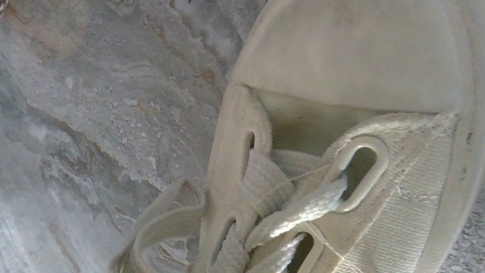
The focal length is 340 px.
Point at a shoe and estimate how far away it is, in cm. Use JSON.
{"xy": [353, 152], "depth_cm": 9.5}
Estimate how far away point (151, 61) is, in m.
0.217
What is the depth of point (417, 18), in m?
0.083
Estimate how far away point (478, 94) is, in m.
0.082
